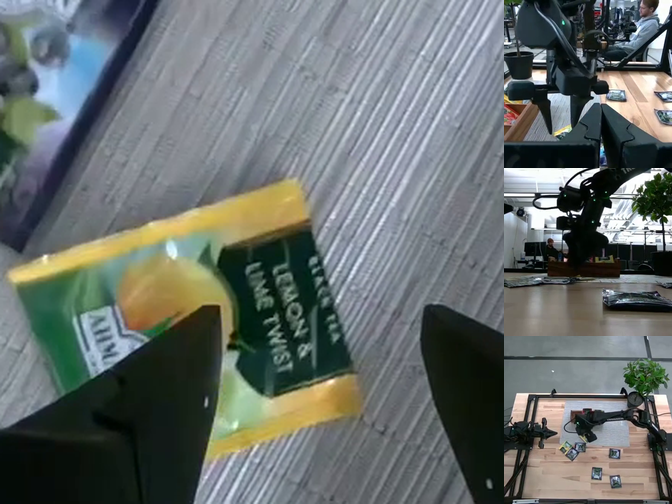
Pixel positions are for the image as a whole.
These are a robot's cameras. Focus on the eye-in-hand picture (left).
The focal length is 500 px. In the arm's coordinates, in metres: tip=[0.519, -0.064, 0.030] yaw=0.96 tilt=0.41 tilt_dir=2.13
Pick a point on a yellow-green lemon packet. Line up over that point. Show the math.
Yellow-green lemon packet: pixel (280, 318)
Where the gripper would land: (305, 310)
Gap right in the image ≈ -0.007 m
Gap up in the image ≈ -0.002 m
Image right, in the arm's axes = (cos(yaw), sin(yaw)) = (cos(0.96), sin(0.96)) = (0.574, 0.819)
Image up, in the arm's axes = (-sin(yaw), cos(yaw)) = (-0.819, 0.574)
Move = gap right × image right + gap up × image up = -0.007 × (0.574, 0.819) + (-0.002) × (-0.819, 0.574) = (-0.002, -0.007) m
Goal = tip + move = (0.519, -0.064) + (-0.002, -0.007) = (0.517, -0.071) m
Length of the move = √((-0.002)² + (-0.007)²) = 0.007 m
Already lined up (within 0.02 m)? 0.007 < 0.02, so yes
